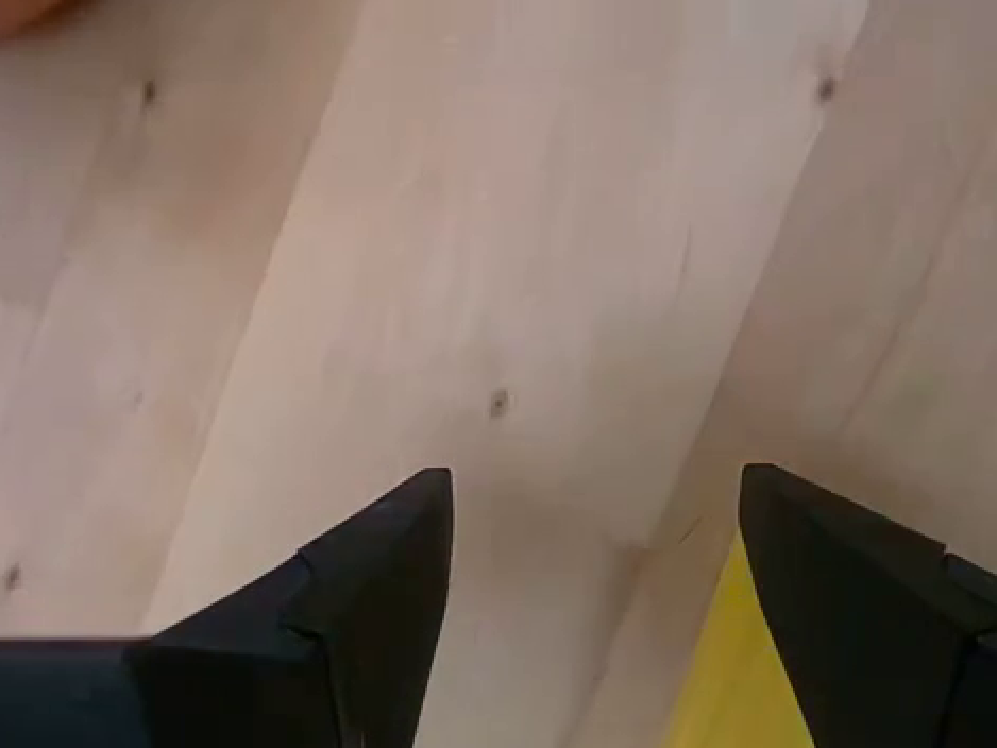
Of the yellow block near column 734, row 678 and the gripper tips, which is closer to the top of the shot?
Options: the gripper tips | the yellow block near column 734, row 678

the gripper tips

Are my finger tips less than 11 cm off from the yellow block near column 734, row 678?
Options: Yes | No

Yes

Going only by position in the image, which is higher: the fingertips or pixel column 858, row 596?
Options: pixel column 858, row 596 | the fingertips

the fingertips

